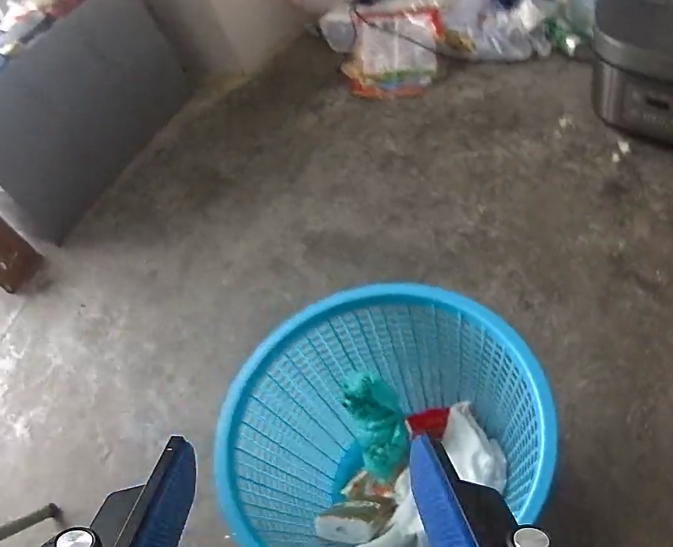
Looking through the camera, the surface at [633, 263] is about 0.582 m away.
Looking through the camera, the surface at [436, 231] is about 0.703 m away.
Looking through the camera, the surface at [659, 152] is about 0.681 m away.
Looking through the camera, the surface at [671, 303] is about 0.534 m away.
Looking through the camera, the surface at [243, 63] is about 1.144 m away.
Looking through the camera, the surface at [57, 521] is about 0.572 m away.
